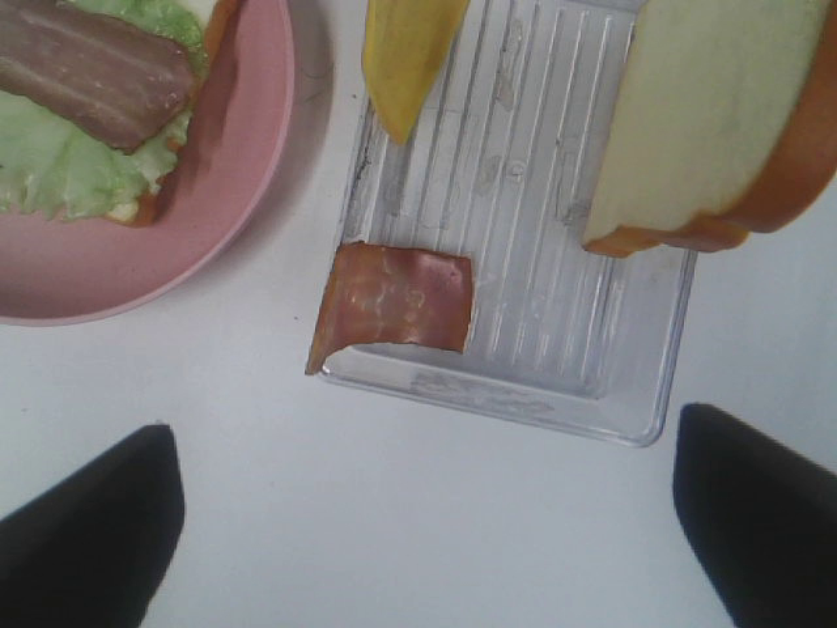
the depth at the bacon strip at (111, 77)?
267 millimeters
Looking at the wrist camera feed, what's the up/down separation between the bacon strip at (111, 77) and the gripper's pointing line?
57 millimeters up
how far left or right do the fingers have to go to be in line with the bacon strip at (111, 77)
120 millimeters left
